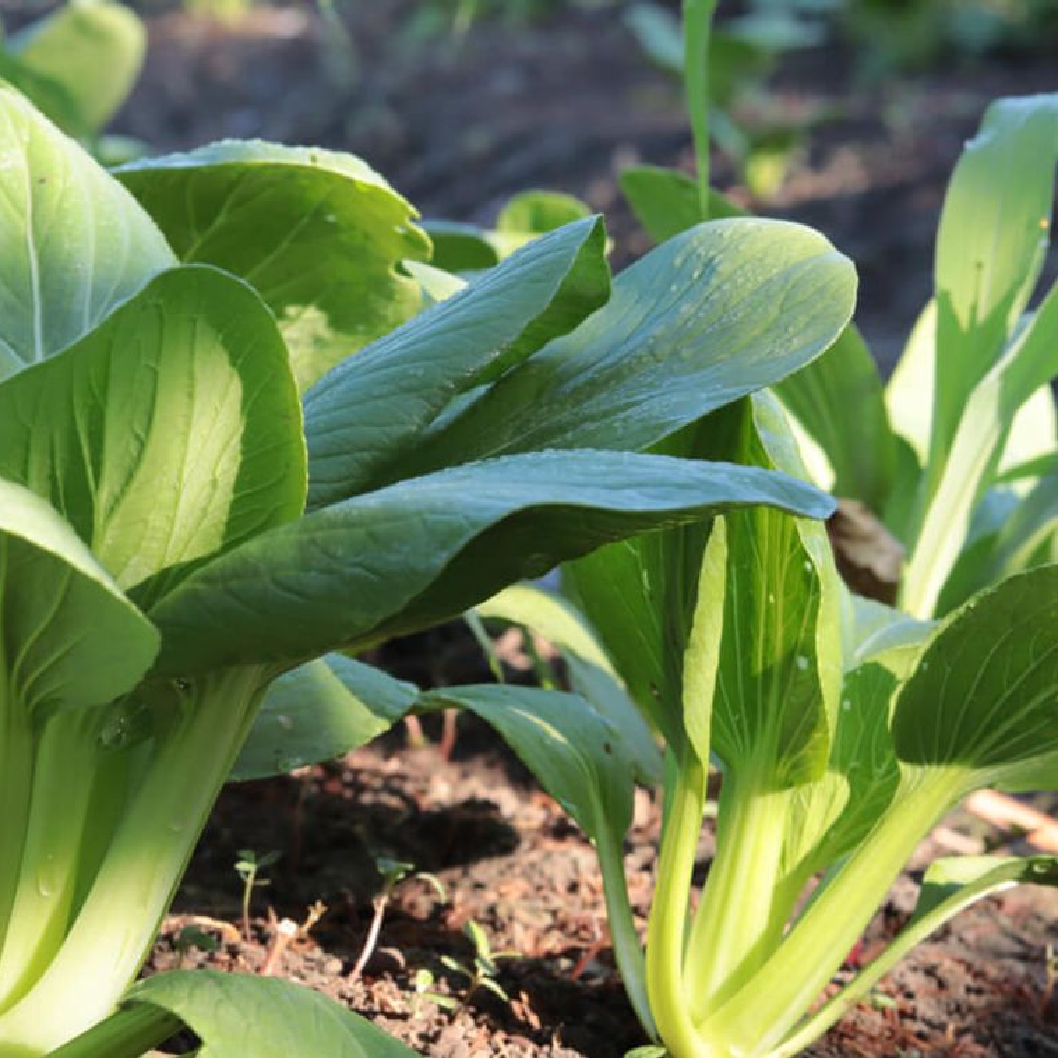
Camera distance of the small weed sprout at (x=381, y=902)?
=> Around 67.5 cm.
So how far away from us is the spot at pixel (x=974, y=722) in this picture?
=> 63.7 cm or so.
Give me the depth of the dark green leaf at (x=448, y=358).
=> Maybe 59.6 cm.
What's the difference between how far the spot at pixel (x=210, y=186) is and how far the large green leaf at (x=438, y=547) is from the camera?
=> By about 18.9 cm.
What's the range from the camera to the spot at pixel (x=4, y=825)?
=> About 58.1 cm from the camera.
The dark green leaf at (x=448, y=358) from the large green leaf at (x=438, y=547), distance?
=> ~8.0 cm
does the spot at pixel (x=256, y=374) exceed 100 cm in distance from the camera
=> no
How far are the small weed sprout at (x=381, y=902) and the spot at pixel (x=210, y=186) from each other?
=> I'd say 18.7 cm.
